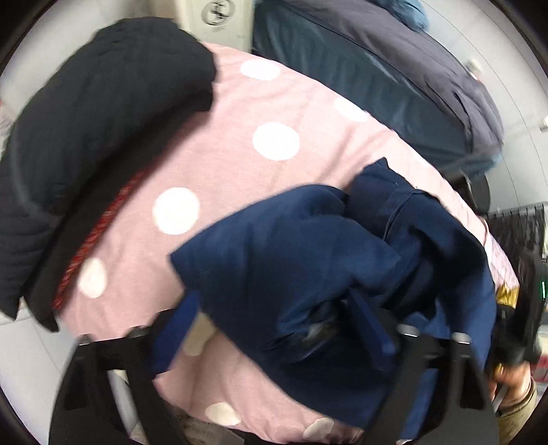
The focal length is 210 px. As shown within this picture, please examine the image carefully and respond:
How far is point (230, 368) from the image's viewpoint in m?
0.265

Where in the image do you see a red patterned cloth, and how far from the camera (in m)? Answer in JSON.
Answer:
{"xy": [102, 219], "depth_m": 0.233}

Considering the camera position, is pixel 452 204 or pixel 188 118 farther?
pixel 452 204

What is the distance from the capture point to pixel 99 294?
9.81 inches

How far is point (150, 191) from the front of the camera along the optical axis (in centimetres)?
28.4

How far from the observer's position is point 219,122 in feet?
1.003

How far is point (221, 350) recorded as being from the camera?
0.267m

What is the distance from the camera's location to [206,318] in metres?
0.269

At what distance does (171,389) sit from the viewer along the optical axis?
0.797 feet

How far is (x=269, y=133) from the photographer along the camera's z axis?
31.0 centimetres

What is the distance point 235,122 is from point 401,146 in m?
0.329

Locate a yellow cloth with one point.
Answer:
(505, 294)

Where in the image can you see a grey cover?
(412,61)

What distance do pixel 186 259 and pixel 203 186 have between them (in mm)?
116

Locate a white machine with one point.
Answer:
[219, 13]

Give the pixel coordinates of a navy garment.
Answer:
[308, 259]

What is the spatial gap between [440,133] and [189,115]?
35.43 inches

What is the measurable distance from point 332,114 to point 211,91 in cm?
21.6

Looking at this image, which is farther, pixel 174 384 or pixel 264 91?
pixel 264 91

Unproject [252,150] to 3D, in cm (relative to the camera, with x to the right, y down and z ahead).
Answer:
(-3.2, -12.1, 30.3)

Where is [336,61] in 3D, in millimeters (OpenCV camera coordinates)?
(301, -821, 742)

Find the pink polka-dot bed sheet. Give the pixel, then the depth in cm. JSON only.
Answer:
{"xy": [223, 164], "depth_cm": 29.8}
